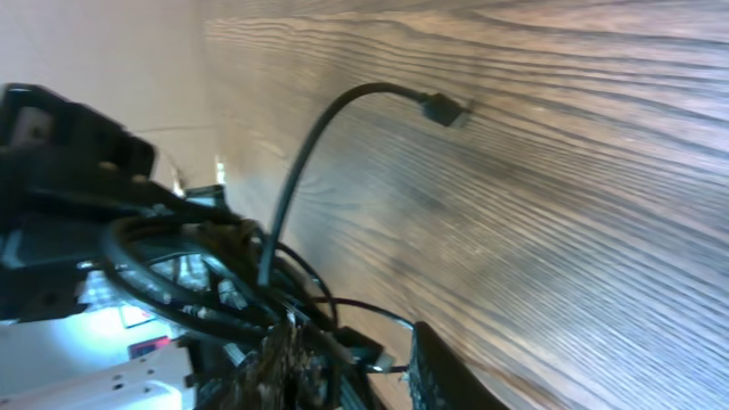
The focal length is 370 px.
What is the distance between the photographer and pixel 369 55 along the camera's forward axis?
0.932 ft

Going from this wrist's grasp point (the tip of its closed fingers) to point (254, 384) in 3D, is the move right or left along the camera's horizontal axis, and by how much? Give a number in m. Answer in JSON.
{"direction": "left", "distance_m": 0.018}

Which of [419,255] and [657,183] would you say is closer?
[657,183]

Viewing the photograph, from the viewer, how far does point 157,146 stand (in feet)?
2.804

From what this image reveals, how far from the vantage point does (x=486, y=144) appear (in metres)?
0.205

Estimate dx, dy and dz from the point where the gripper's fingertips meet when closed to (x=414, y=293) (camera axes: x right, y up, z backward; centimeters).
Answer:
(4.2, -3.7, -20.2)

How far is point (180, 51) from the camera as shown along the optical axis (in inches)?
31.52

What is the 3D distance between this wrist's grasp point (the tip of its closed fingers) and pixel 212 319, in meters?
0.058

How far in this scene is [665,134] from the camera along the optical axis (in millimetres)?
134

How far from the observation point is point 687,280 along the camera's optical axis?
137 mm

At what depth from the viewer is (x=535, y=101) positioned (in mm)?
175

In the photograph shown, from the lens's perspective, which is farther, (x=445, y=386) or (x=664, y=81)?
(x=664, y=81)

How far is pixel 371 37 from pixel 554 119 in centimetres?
16.0

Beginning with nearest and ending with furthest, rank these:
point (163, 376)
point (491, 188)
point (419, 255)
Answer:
point (491, 188) → point (419, 255) → point (163, 376)

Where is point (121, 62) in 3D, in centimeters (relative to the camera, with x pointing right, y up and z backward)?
(-49.3, 29.0, -75.2)

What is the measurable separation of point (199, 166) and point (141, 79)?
0.770 feet

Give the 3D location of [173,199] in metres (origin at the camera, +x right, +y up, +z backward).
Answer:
(-0.079, 0.001, -0.155)

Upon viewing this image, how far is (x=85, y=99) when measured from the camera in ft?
2.464

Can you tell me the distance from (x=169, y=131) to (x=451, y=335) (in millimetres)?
821

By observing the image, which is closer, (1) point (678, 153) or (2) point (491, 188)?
(1) point (678, 153)

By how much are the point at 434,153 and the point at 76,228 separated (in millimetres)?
193

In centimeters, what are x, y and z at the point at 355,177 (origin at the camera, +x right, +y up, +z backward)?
(-0.5, 2.4, -34.2)

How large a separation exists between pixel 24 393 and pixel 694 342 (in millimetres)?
508

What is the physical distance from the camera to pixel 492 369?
0.773ft

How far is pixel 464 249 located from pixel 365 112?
0.141 m

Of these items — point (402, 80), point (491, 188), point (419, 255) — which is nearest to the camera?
point (491, 188)

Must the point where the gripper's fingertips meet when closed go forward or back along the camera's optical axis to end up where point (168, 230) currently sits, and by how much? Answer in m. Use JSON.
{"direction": "forward", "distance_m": 0.042}
